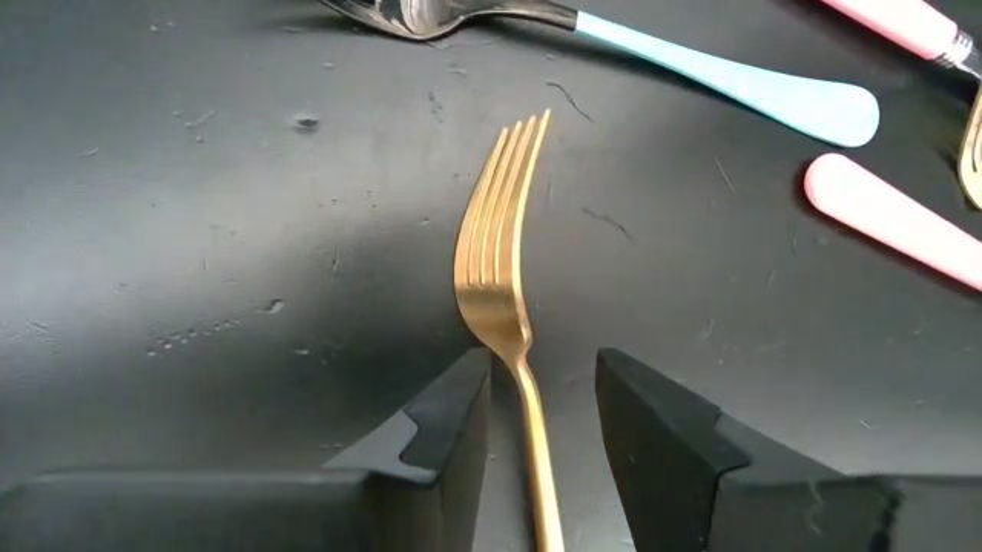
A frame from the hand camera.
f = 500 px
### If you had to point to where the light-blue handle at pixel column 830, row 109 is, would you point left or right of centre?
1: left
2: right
2

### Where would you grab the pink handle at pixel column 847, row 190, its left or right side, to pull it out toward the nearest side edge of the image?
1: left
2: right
2

